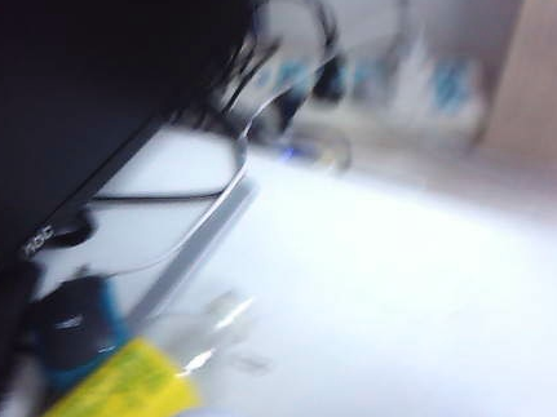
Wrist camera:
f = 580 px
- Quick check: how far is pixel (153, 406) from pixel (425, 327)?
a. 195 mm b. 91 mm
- a.
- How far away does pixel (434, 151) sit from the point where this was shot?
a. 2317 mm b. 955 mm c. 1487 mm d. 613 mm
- d.
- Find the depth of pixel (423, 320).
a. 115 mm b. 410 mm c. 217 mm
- b.
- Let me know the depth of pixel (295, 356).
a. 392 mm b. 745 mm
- a.
